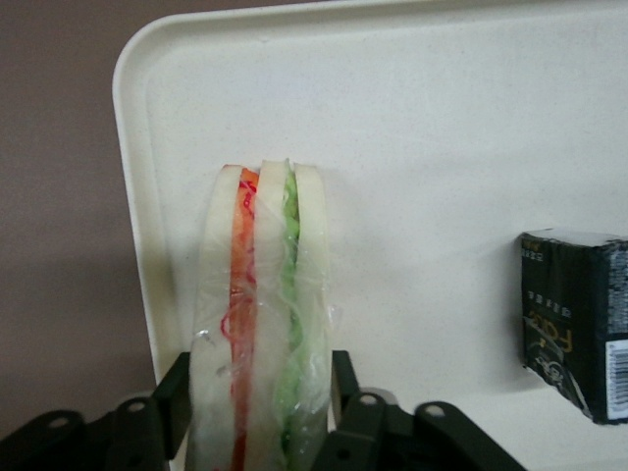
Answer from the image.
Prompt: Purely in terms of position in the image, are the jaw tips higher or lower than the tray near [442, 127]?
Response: Lower.

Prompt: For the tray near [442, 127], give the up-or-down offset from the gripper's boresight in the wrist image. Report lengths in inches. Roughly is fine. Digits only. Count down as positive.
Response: -4

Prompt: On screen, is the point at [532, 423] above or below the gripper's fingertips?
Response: Below.

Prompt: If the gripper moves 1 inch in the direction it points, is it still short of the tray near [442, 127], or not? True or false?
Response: True.

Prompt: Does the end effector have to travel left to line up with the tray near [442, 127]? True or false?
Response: False.

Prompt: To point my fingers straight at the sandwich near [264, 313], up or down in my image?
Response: up

